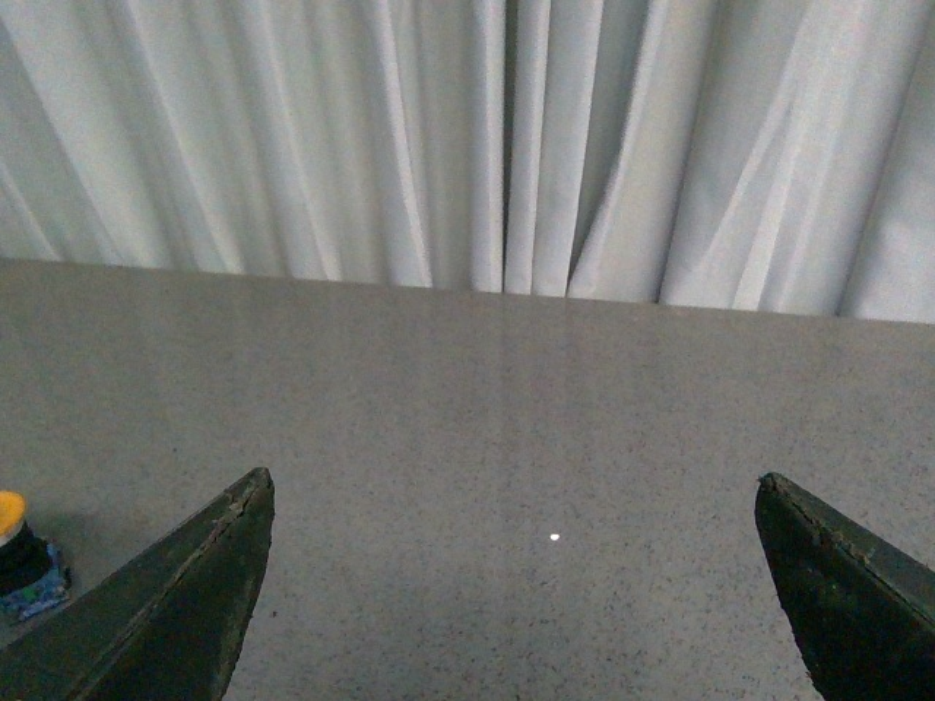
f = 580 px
[request] Need to align with the yellow button: what's my horizontal and vertical correction?
1. left: 10.7 inches; up: 6.7 inches
2. right: 10.7 inches; down: 6.7 inches
3. right: 10.7 inches; up: 6.7 inches
4. left: 10.7 inches; down: 6.7 inches
[reply] 4. left: 10.7 inches; down: 6.7 inches
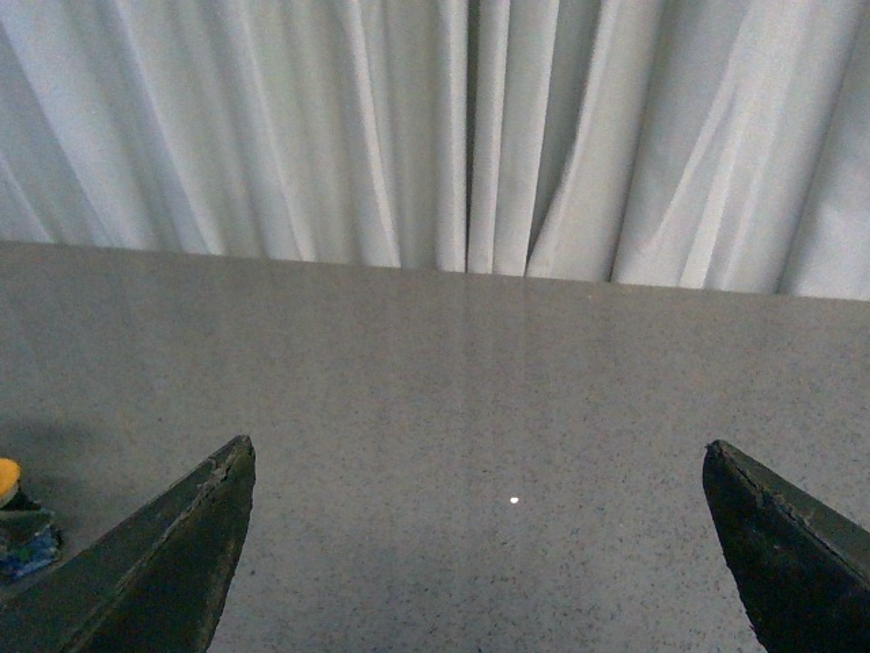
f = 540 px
[request] Need to align with the orange-yellow domed push button: what's my horizontal and vertical correction?
1. left: 10.7 inches; down: 6.7 inches
2. right: 10.7 inches; up: 6.7 inches
3. right: 10.7 inches; down: 6.7 inches
4. left: 10.7 inches; up: 6.7 inches
[reply] 1. left: 10.7 inches; down: 6.7 inches
